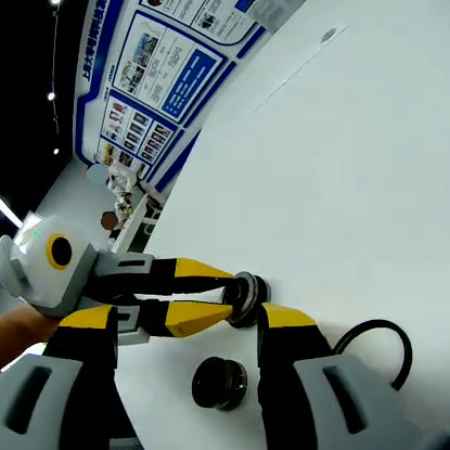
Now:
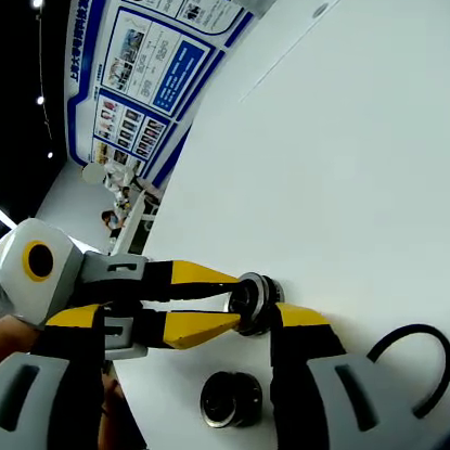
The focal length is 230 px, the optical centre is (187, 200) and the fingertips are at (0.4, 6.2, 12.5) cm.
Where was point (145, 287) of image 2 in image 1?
[152, 280]
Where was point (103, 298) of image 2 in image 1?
[114, 290]
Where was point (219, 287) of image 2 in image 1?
[215, 282]
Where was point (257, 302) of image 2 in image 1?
[247, 296]
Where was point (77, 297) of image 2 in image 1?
[90, 287]
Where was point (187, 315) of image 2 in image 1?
[186, 303]
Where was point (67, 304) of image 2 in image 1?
[81, 293]
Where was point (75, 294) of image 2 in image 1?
[88, 284]
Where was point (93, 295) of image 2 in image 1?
[105, 288]
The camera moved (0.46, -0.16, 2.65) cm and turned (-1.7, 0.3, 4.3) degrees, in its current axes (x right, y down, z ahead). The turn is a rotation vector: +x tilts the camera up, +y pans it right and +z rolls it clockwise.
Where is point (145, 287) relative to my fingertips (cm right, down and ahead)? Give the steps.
In image 1: (152, 280)
Lens distortion: too large to triangulate
Estimated depth ≈ 15.7 cm
Right of the camera ≈ -3.0 cm
Down from the camera ≈ 6.4 cm
Offset = (right, down, depth) - fingertips = (-3.0, 6.4, 15.7) - (0.4, 6.2, 12.5) = (-3.4, 0.2, 3.2) cm
Between the fingers? no
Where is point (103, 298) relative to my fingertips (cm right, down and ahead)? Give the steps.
In image 1: (114, 290)
Lens distortion: too large to triangulate
Estimated depth ≈ 16.0 cm
Right of the camera ≈ -6.6 cm
Down from the camera ≈ 7.7 cm
Offset = (right, down, depth) - fingertips = (-6.6, 7.7, 16.0) - (0.4, 6.2, 12.5) = (-7.0, 1.5, 3.5) cm
Between the fingers? no
